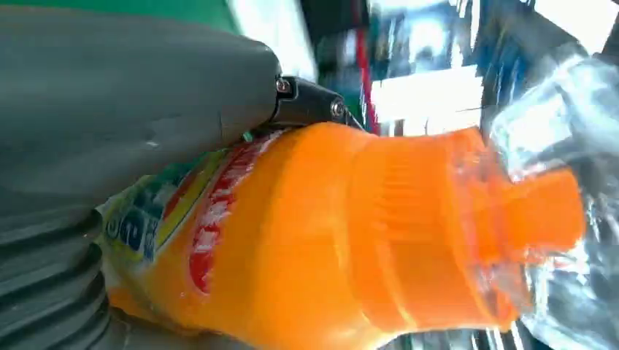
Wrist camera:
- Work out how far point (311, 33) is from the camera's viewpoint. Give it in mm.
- The z-distance from the camera to point (311, 33) is 1670 millimetres.
